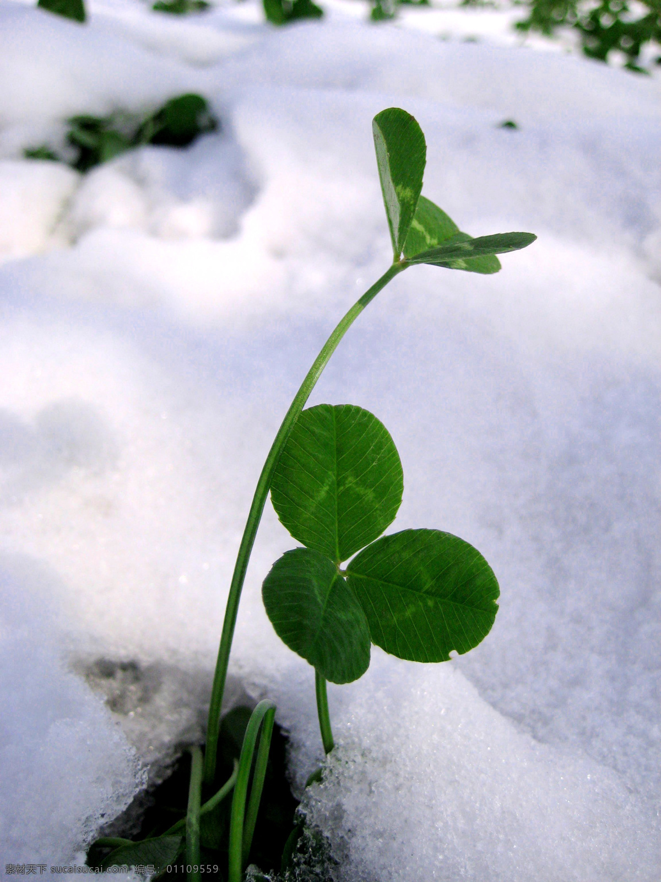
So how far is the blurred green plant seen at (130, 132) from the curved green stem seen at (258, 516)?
~0.187 m
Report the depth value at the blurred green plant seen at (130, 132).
It's about 0.285 m away.
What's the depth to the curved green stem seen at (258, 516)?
0.143 m.
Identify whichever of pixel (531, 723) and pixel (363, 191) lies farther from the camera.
That's pixel (363, 191).
